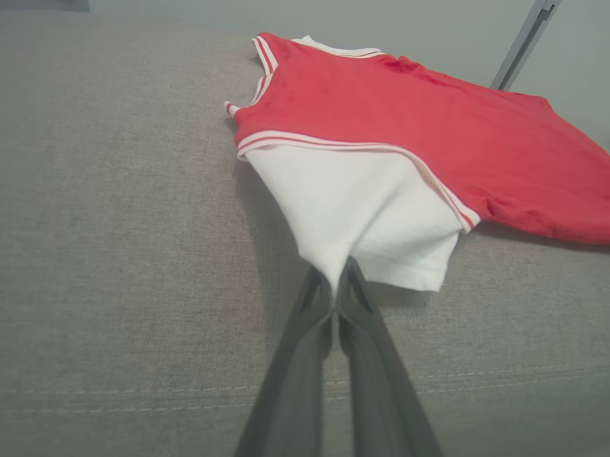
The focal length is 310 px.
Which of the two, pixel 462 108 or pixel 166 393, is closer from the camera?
pixel 166 393

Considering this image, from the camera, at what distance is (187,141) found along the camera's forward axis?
21.9 centimetres

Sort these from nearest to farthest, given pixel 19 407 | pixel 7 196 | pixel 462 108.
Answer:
pixel 19 407 → pixel 7 196 → pixel 462 108

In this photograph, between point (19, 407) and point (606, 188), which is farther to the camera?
point (606, 188)

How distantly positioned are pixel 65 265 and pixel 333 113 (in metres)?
0.213

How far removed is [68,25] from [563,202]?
0.510 m

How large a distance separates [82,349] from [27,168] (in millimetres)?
114

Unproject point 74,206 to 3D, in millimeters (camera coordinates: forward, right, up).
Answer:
(173, -120, 11)

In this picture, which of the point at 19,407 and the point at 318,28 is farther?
the point at 318,28

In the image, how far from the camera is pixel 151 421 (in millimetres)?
125

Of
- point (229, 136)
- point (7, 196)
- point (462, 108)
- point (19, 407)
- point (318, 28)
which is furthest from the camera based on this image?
point (318, 28)

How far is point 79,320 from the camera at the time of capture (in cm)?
14.2

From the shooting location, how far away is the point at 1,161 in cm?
18.4

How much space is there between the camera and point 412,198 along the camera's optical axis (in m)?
0.172

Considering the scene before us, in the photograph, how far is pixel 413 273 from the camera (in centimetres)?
15.8

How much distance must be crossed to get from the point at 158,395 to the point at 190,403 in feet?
0.044

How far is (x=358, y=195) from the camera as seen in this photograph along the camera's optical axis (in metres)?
0.154

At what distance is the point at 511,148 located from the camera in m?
0.293

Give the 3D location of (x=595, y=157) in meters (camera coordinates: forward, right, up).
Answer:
(0.310, 0.325, 0.082)

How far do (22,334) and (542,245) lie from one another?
31.0cm

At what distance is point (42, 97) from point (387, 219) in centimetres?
25.1

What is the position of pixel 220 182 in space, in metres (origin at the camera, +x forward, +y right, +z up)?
(0.200, -0.052, 0.028)

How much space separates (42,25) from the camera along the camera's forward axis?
33.0 centimetres
